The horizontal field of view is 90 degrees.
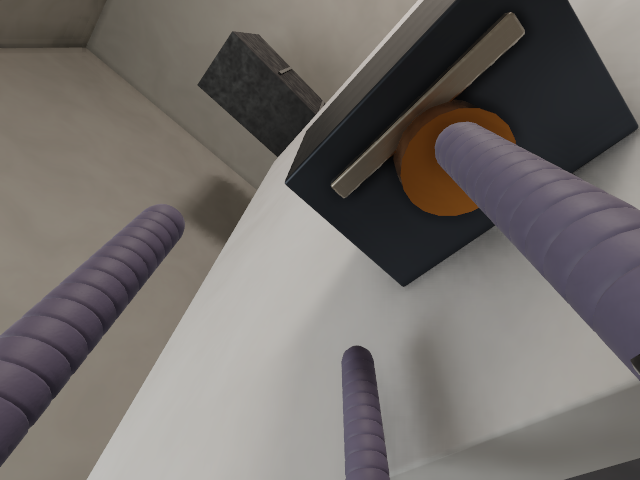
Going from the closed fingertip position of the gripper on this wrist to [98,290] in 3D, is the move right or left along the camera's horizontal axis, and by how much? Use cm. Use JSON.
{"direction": "left", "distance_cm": 6.0}

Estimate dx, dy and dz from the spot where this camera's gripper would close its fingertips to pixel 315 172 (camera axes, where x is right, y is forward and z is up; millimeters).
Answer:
(-4, 40, 43)

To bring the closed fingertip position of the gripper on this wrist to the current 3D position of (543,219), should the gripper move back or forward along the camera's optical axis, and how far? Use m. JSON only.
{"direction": "back", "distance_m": 0.086}

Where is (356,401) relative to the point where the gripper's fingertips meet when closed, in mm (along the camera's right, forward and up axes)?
(14, -1, -66)

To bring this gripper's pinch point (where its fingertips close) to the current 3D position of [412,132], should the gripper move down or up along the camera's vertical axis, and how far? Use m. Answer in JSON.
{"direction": "up", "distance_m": 0.055}

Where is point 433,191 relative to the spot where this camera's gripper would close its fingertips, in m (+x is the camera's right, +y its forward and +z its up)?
(0.054, 0.016, 0.028)

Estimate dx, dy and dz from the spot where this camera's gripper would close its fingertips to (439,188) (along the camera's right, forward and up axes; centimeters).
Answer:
(5.7, 1.5, 3.0)

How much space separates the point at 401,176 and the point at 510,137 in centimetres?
4.9

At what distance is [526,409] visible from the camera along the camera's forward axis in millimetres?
120

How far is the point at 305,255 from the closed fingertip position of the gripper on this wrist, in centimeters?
28.3

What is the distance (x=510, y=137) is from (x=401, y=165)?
48 millimetres

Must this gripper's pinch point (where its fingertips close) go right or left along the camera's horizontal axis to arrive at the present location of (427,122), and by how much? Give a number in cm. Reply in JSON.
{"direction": "right", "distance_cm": 4.6}

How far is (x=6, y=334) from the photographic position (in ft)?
0.225

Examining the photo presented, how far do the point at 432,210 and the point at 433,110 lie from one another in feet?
0.156

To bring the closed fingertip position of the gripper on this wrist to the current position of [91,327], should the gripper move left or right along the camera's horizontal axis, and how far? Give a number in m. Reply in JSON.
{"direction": "left", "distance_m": 0.058}

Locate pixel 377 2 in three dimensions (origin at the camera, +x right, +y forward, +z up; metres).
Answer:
(0.508, 2.814, 2.096)

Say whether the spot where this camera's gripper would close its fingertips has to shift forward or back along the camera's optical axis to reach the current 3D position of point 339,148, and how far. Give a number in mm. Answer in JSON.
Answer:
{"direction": "forward", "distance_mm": 32}

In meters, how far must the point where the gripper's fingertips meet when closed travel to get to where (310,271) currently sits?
0.235

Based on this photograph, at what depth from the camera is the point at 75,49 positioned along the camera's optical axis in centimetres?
300.1

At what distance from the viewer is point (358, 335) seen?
227 mm
